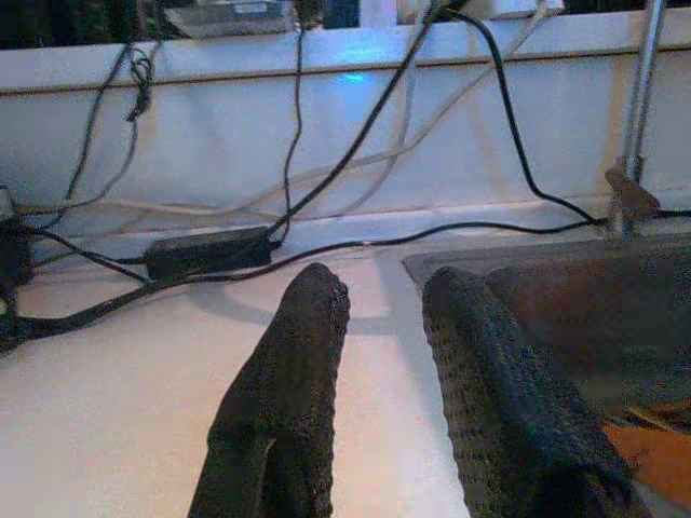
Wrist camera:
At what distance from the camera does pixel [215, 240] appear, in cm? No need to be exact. 48 cm
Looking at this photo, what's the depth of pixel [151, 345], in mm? 332 mm
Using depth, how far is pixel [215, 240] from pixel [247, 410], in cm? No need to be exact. 44 cm
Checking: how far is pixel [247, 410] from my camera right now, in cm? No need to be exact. 6 cm
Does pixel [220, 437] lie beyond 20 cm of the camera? no
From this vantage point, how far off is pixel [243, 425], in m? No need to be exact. 0.06 m
